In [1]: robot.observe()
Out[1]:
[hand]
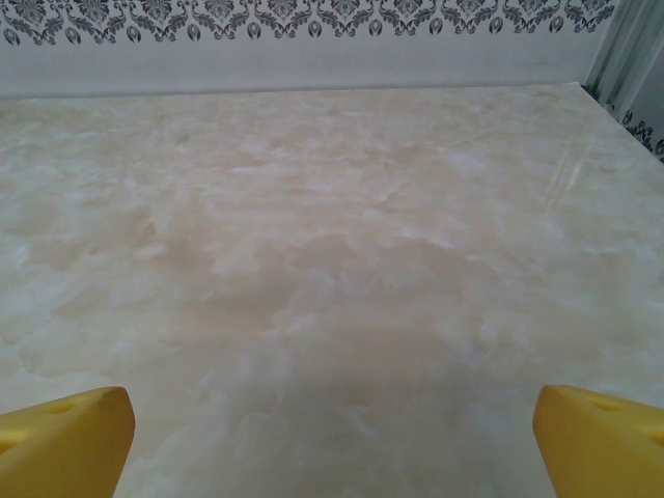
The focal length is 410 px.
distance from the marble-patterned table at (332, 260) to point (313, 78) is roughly 272 mm
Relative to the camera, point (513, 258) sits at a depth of 237 mm.
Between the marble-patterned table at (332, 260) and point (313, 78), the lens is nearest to the marble-patterned table at (332, 260).
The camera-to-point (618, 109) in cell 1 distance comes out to 416 mm.
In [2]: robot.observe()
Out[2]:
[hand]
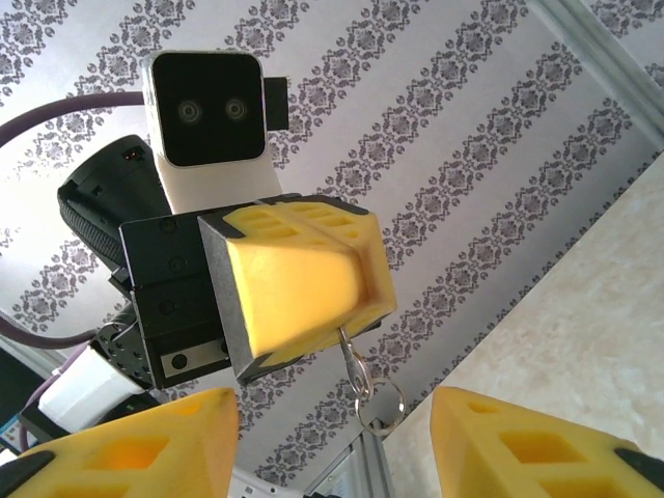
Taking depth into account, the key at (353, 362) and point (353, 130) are 614 mm apart.
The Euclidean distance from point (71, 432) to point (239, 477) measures 182 mm.
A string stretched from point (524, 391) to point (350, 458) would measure 367 mm.
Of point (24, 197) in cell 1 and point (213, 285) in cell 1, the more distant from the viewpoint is point (24, 197) in cell 1.
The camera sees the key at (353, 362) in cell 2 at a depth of 126 mm.
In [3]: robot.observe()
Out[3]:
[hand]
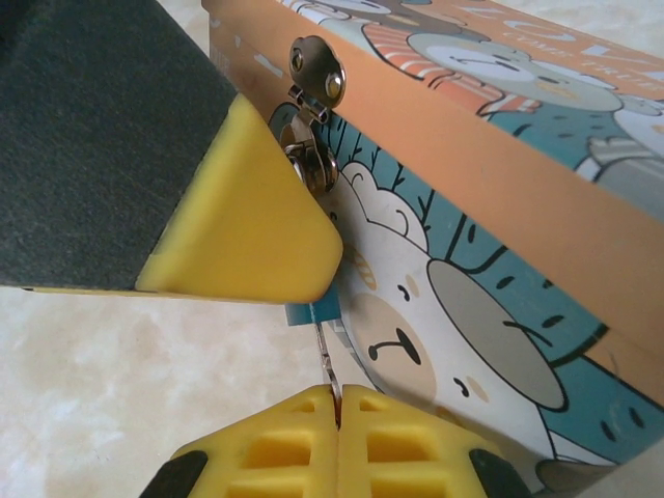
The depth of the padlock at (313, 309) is 92 mm.
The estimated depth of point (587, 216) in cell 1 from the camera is 263 mm.
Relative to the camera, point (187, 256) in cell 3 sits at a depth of 63 mm.
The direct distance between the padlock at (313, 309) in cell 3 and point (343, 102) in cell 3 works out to 46 mm.
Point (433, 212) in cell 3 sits 75 mm from the camera.
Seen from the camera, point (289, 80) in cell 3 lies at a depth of 106 mm.
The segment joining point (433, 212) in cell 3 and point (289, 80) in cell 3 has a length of 57 mm.
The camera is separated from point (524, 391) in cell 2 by 527 mm.
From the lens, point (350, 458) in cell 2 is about 748 mm away.
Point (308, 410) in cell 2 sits 771 mm from the camera.
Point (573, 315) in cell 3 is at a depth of 60 mm.
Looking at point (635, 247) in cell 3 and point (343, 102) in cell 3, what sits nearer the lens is point (635, 247) in cell 3.
